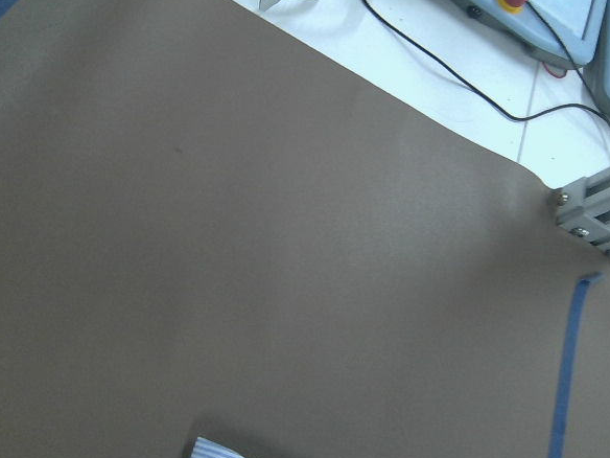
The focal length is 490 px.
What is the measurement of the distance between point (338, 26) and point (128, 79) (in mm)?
280

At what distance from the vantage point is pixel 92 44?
26.9 centimetres

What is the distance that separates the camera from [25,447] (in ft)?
0.65

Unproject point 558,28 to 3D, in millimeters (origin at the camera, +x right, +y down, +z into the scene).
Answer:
(291, -230, 562)

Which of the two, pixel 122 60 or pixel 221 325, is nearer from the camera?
pixel 221 325

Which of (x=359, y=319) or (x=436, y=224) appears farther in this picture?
(x=436, y=224)

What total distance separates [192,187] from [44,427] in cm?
13.1

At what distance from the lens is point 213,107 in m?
0.28

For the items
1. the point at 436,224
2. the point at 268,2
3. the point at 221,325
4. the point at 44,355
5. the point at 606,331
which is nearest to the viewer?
the point at 44,355

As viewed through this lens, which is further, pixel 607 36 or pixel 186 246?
pixel 607 36

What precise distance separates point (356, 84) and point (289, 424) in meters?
0.22

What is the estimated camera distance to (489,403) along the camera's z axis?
0.924ft

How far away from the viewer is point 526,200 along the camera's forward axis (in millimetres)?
346

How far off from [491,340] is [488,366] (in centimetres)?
1.6

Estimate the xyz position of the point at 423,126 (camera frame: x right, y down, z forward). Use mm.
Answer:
(82, -71, 337)

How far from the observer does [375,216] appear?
0.30 meters

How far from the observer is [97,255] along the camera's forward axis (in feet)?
0.76

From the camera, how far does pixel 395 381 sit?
26.5 cm

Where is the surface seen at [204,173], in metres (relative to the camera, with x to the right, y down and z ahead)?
(-0.056, -0.031, 0.268)

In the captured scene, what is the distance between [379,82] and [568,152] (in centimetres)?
23.7

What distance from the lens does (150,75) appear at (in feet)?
0.91

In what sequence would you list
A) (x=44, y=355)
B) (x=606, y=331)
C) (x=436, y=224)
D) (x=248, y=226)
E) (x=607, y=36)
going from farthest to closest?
(x=607, y=36)
(x=606, y=331)
(x=436, y=224)
(x=248, y=226)
(x=44, y=355)

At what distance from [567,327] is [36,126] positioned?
1.113 feet
